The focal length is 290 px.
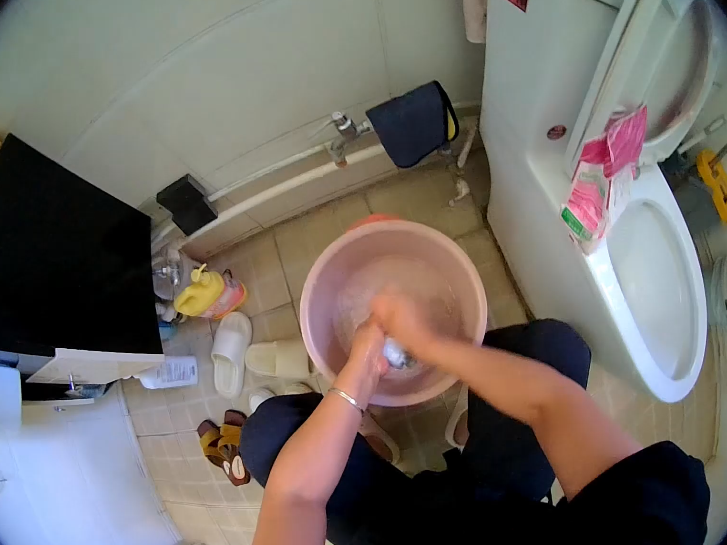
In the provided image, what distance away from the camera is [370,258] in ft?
2.048

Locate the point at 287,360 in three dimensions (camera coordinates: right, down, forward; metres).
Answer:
(-0.198, 0.229, 0.719)

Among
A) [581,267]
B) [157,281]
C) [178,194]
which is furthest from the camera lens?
[157,281]

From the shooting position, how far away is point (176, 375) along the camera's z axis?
68.6 cm

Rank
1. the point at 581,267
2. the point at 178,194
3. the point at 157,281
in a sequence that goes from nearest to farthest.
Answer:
the point at 581,267 → the point at 178,194 → the point at 157,281

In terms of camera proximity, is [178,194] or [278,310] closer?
[178,194]

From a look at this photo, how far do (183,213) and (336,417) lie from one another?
1.863 feet

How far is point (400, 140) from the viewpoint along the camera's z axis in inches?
18.17

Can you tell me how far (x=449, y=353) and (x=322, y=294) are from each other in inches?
10.28

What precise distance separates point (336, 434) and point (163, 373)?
619mm

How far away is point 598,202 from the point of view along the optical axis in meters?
0.270

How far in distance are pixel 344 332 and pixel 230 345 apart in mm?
392

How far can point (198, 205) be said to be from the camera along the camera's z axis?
59.3 centimetres

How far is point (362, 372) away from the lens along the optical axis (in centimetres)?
38.7

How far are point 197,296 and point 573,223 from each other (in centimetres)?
77.6

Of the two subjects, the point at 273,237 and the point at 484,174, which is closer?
the point at 484,174

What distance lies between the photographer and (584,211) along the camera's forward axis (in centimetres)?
30.7

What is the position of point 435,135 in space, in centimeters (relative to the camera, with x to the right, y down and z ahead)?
(12.8, -24.3, 46.9)

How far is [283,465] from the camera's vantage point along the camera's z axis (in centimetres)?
28.7

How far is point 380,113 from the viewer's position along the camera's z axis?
0.418 meters

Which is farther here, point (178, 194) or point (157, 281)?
point (157, 281)

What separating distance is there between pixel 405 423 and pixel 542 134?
717 millimetres

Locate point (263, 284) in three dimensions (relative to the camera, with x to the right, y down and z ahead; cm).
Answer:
(-29.5, 3.4, 83.5)
